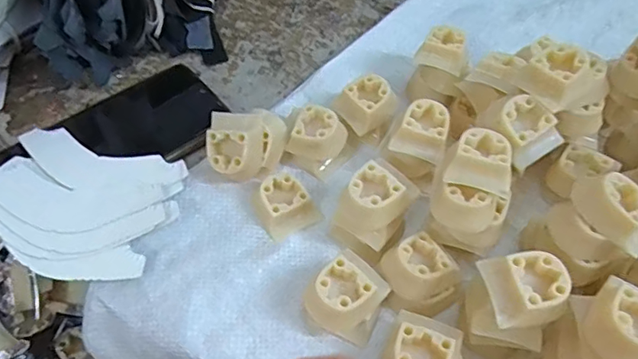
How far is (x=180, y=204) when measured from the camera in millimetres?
340

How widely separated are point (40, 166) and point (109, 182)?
50 millimetres

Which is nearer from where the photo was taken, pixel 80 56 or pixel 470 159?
pixel 470 159

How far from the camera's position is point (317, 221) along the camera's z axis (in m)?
0.35

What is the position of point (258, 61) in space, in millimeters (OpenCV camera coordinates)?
(-52, -101, 434)

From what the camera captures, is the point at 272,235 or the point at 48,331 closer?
the point at 272,235

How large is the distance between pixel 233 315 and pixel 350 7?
311 mm

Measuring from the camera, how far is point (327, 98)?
0.42 meters

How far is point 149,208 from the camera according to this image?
0.33m

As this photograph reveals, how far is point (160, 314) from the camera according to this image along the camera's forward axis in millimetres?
304

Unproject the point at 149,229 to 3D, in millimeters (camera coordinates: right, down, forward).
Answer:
(-109, 32, 326)

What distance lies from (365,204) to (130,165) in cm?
16.5

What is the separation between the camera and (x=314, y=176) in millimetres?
370

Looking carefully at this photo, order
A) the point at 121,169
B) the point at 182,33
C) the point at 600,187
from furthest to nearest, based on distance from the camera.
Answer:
the point at 182,33
the point at 121,169
the point at 600,187

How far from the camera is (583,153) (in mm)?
355

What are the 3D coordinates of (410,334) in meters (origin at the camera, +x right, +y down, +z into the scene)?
(0.051, 0.086, 0.281)

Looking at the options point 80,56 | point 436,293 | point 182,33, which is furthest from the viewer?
point 182,33

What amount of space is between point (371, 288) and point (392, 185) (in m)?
0.07

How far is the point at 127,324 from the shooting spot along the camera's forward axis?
30.8 centimetres

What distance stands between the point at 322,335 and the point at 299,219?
0.08 meters

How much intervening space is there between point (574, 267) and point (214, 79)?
300 millimetres

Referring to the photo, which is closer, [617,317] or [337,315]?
[617,317]

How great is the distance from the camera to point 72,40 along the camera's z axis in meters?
0.37
